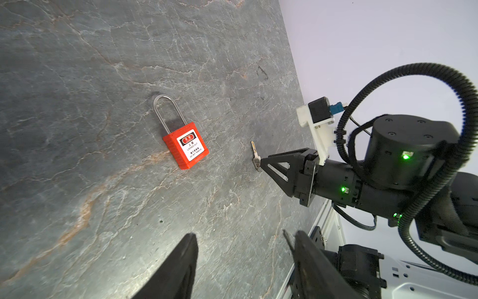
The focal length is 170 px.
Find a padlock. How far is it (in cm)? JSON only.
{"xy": [185, 142], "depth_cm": 20.7}
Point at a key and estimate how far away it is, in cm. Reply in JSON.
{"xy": [256, 160], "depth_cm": 33.6}
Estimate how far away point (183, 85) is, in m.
0.241
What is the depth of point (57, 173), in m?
0.139
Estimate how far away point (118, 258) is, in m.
0.159
